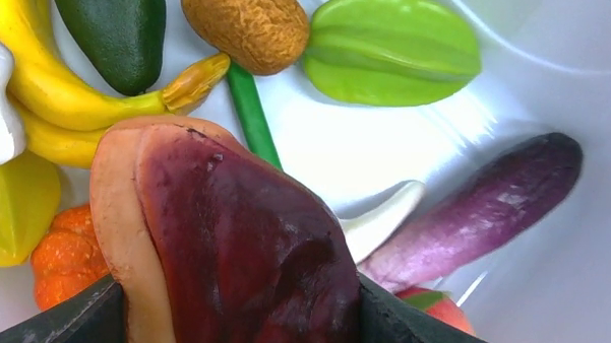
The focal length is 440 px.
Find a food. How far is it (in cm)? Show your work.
Location: (245, 14)
Endpoints: (190, 24), (307, 24)
Apparent size = 307 − 190 = 117 px
True size ≈ 5.7 cm
Distance from the camera = focal length × true size / apparent size = 440 × 5.7 / 117 = 21.4 cm
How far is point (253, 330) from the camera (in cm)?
11.5
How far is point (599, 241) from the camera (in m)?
0.241
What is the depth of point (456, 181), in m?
0.273
